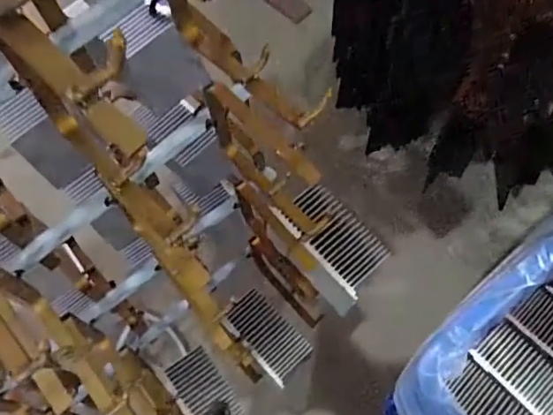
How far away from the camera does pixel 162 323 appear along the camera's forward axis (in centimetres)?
61.0

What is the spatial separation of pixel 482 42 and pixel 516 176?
188 mm

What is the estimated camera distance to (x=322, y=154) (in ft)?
2.746

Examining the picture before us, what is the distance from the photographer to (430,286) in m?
0.743

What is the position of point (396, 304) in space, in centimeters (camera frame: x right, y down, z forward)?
(16.3, 13.2, 72.2)

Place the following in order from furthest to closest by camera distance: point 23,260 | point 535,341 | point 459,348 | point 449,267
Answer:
point 449,267, point 535,341, point 459,348, point 23,260

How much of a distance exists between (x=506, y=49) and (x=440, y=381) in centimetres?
42.6

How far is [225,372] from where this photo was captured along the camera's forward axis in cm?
68.0

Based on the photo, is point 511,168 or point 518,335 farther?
point 511,168

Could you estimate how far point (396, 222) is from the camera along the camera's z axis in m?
0.781

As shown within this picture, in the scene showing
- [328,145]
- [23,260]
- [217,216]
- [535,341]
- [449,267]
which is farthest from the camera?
[328,145]

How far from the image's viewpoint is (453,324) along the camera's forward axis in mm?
444

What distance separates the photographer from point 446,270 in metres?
0.754

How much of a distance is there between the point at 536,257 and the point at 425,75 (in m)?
0.304

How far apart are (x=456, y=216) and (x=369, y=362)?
23.6 centimetres

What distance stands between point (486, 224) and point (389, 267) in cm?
16.4

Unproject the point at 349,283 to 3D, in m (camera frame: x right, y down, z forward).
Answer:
(0.060, 0.063, 0.438)

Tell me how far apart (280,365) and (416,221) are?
1.096ft

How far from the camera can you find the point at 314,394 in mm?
686

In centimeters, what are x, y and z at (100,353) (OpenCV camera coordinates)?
(-16.2, 13.4, 48.6)

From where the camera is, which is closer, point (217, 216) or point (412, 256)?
point (217, 216)

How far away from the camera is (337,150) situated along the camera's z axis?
0.837m
